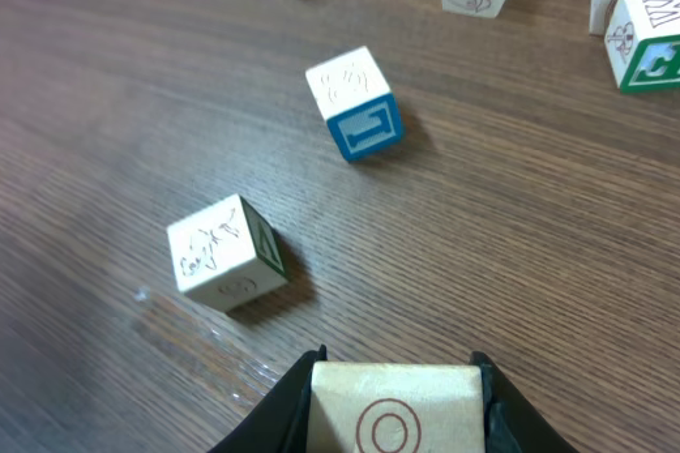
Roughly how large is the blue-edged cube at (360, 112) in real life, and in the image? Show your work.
Real size ≈ 4.3 cm
Edges: (336, 58), (377, 149)
Size in the image = √((377 − 336)² + (149 − 58)²) = 100 px
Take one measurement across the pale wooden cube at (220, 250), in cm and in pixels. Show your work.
Real size ≈ 3.8 cm
Edges: (202, 211), (245, 302)
Size in the image = √((245 − 202)² + (302 − 211)²) = 101 px
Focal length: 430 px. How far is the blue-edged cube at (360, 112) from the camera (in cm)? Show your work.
Distance = focal length × real size / size in the image = 430 × 4.3 / 100 = 18.5 cm
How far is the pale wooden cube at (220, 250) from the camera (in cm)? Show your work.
Distance = focal length × real size / size in the image = 430 × 3.8 / 101 = 16.2 cm
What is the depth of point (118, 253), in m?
0.20
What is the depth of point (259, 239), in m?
0.16
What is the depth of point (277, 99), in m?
0.22
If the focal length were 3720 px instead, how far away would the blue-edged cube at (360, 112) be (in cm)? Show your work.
Distance = focal length × real size / size in the image = 3720 × 4.3 / 100 = 160.0 cm
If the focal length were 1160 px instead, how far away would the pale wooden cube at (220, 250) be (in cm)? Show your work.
Distance = focal length × real size / size in the image = 1160 × 3.8 / 101 = 43.6 cm
